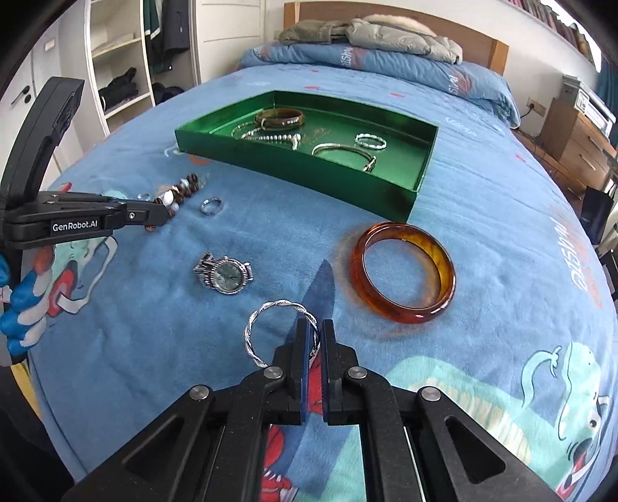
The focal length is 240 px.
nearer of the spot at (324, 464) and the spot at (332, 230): the spot at (324, 464)
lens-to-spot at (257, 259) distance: 16 cm
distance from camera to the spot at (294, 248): 16 cm
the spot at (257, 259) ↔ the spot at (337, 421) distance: 12 cm
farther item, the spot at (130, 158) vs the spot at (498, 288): the spot at (130, 158)
